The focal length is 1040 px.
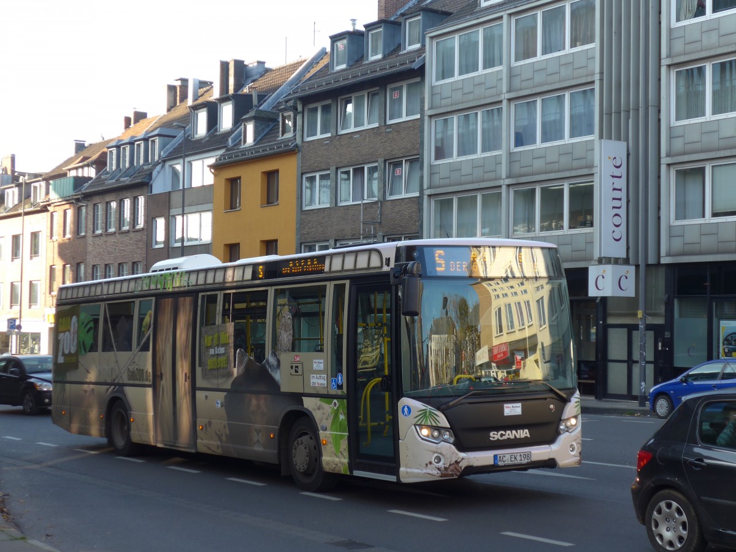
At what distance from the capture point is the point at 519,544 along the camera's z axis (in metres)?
8.98

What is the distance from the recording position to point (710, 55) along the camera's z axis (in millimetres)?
29422

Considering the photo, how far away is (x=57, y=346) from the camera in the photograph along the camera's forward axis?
1962 centimetres

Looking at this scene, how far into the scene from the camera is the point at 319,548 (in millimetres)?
9086

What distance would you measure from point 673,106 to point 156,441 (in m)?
20.3

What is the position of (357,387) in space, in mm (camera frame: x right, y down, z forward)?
(-118, 1227, 11500)

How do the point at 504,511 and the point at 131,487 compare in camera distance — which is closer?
the point at 504,511

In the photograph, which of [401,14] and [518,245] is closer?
[518,245]

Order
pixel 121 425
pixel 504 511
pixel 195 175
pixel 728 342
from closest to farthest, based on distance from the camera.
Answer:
1. pixel 504 511
2. pixel 121 425
3. pixel 728 342
4. pixel 195 175

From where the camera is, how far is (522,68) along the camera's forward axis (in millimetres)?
34812

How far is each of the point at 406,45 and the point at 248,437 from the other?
1188 inches

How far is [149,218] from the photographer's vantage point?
55906 millimetres

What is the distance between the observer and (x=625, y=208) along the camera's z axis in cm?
3095

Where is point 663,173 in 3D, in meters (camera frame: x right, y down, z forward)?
(8.59, -2.97, 30.34)

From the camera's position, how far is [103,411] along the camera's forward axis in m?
17.6

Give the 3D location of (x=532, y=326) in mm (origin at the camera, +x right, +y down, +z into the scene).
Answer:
(1745, 538, 11094)

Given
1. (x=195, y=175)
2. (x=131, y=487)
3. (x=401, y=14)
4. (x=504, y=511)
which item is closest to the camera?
(x=504, y=511)

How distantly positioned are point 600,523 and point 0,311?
68.9m

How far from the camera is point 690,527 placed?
313 inches

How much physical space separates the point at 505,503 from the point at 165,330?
6.62m

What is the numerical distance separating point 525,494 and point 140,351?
719cm

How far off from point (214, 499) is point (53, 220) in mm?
59147

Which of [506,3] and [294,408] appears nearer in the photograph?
[294,408]
